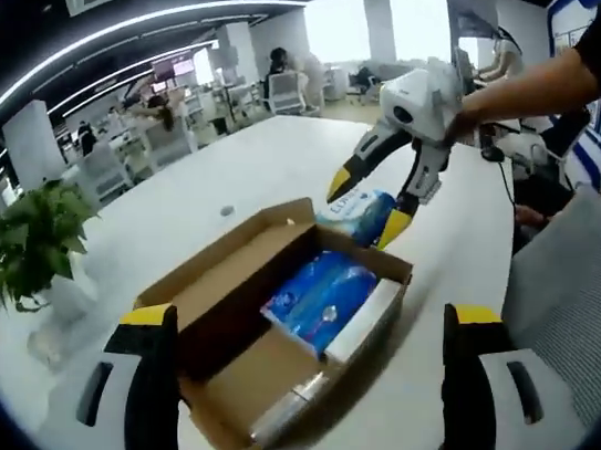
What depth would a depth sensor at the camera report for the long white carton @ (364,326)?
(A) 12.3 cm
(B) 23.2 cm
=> B
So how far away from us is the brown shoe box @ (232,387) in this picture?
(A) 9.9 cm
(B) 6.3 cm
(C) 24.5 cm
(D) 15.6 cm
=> C
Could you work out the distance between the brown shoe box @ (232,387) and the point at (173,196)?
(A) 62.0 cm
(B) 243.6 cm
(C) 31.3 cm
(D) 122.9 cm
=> A
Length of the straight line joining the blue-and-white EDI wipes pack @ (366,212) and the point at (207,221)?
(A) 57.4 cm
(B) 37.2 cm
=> B
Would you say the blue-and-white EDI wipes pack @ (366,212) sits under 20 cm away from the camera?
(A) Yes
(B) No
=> B
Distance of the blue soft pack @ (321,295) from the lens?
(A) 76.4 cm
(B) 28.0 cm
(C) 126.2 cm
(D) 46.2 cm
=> B
